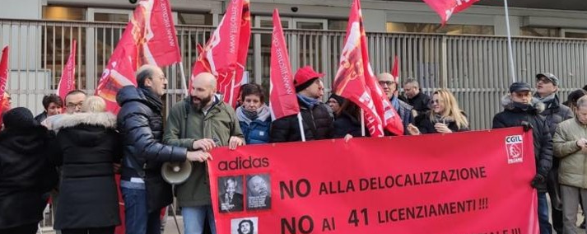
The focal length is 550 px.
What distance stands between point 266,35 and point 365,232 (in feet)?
19.1

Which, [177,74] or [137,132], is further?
[177,74]

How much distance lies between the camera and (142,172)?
4.25 m

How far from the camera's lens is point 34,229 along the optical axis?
4305mm

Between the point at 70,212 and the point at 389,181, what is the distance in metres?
2.55

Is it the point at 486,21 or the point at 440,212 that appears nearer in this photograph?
the point at 440,212

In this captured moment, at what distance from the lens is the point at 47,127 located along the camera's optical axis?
435 cm

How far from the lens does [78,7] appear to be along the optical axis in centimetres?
1072

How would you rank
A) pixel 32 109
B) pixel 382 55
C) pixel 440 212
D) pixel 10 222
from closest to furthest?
pixel 10 222 < pixel 440 212 < pixel 32 109 < pixel 382 55

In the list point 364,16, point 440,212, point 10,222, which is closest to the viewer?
point 10,222

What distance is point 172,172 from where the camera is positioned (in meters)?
4.20

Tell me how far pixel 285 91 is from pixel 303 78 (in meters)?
0.29

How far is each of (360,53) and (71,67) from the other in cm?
408

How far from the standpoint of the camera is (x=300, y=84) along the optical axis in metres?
5.16

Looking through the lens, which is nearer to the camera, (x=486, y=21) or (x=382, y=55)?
(x=382, y=55)

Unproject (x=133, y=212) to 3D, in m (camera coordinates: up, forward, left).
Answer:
(-0.74, 4.27, 1.23)

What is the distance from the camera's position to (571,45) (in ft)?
37.2

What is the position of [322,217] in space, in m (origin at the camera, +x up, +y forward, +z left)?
(-0.81, 4.49, -0.24)

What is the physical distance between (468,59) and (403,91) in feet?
11.6

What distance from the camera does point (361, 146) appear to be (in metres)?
4.70

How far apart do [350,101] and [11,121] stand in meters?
2.87

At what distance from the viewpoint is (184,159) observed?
4090 millimetres

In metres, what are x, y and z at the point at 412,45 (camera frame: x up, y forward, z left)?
(1.34, 10.36, -2.25)
